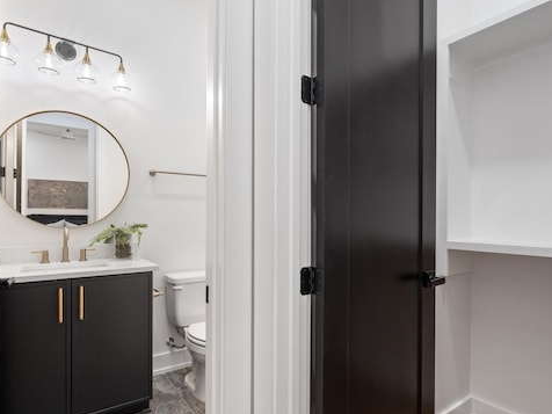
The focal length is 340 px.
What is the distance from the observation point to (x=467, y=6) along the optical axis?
1.99 meters

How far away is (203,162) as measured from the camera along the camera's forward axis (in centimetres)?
273

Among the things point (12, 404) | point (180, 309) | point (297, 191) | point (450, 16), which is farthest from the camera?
point (180, 309)

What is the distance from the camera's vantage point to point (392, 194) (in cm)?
129

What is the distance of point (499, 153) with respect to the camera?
183 cm

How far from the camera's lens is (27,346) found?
159 centimetres

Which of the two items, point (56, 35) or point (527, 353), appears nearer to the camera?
point (527, 353)

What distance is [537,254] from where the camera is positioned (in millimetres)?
1402

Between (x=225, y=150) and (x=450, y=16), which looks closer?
(x=225, y=150)

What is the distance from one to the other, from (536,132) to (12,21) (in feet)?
9.68

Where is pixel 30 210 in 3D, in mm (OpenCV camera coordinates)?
(-1508, 23, 2075)

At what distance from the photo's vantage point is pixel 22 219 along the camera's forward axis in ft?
6.72

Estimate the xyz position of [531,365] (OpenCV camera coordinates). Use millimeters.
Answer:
(1277, 796, 1707)

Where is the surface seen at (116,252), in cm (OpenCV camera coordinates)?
(-103, 29, 218)

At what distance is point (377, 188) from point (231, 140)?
1.76 ft

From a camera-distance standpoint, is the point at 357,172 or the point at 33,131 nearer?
the point at 357,172

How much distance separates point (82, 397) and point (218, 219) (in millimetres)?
1402

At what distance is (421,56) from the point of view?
1.45 metres

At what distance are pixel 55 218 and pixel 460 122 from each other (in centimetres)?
246

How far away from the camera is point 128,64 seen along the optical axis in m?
2.42

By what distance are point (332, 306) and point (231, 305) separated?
1.04 ft

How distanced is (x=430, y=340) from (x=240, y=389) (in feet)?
2.94

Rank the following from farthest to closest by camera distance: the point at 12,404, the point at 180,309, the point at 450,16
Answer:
the point at 180,309
the point at 450,16
the point at 12,404
